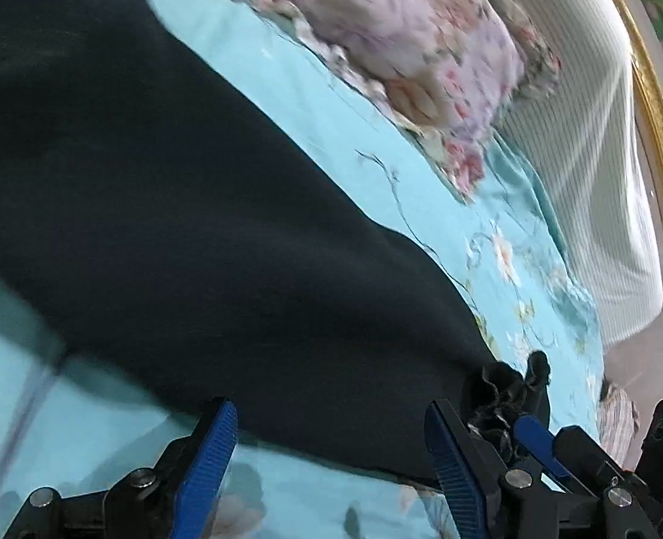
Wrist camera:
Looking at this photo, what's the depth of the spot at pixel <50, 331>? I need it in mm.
95 millimeters
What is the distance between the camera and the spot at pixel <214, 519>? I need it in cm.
10.9 centimeters
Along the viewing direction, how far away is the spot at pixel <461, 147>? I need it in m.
0.443 meters
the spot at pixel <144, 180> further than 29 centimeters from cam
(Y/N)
N
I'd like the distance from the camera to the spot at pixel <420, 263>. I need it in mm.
243 millimeters
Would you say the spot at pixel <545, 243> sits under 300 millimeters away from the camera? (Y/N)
N
